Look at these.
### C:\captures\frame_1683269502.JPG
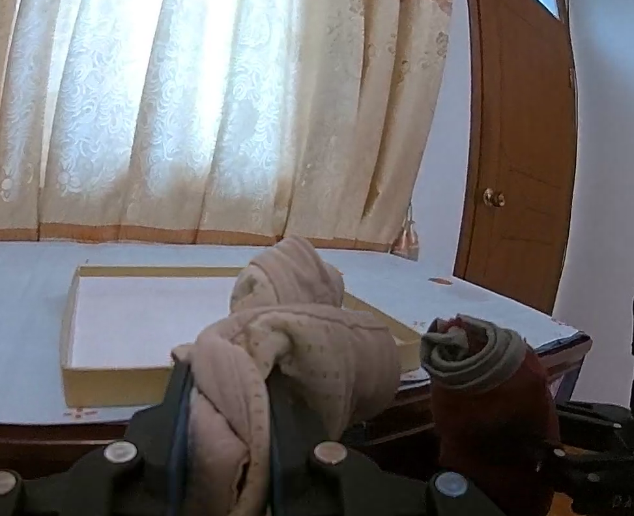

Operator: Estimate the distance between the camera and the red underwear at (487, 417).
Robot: about 0.158 m
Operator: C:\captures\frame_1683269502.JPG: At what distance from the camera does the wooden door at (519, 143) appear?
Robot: about 1.294 m
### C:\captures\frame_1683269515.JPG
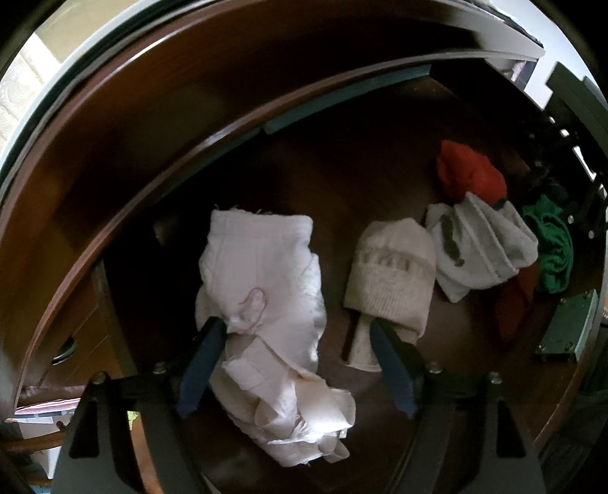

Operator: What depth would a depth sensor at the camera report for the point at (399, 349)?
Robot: about 0.090 m
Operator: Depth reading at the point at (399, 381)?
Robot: about 0.077 m
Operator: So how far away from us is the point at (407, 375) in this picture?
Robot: about 0.070 m
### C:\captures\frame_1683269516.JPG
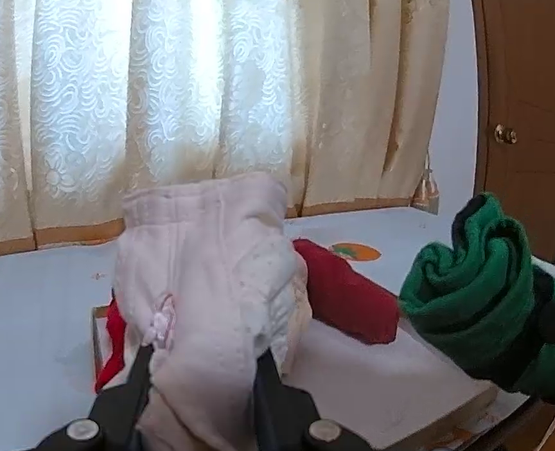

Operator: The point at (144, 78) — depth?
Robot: about 0.555 m
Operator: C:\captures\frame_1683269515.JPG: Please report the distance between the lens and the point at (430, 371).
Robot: about 0.067 m
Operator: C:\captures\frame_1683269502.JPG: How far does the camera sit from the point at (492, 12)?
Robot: about 1.139 m
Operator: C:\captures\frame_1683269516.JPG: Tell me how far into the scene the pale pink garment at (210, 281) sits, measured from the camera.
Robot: about 0.117 m
